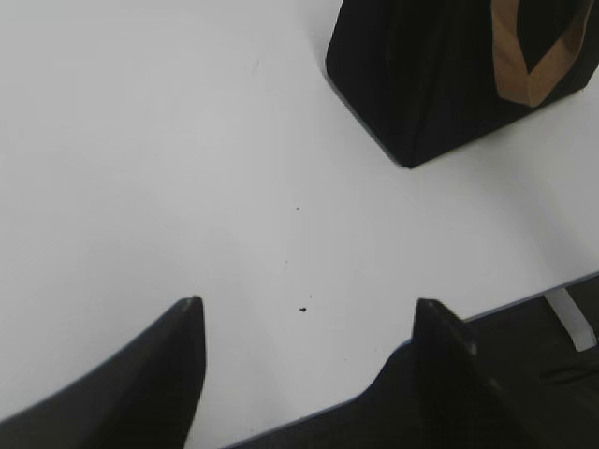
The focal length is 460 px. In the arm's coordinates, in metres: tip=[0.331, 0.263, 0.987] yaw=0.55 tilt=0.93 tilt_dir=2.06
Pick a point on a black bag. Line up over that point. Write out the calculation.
Black bag: at (410, 95)
Where the gripper would land: (277, 441)
Offset right in the picture ~ 0.100 m
Offset up in the picture ~ 0.261 m
Picture right, in the arm's axes = (cos(yaw), sin(yaw)) = (cos(0.55), sin(0.55)) = (0.853, 0.523)
Picture up, in the arm's axes = (-sin(yaw), cos(yaw)) = (-0.523, 0.853)
Move = offset right * picture right + offset up * picture up = 0.100 * (0.853, 0.523) + 0.261 * (-0.523, 0.853) = (-0.051, 0.275) m
Target = tip + move = (0.331, 0.263) + (-0.051, 0.275) = (0.280, 0.538) m
Distance to move = sqrt((-0.051)**2 + 0.275**2) = 0.280 m
Lined up before the move (within 0.02 m)? 0.280 >= 0.02, so no
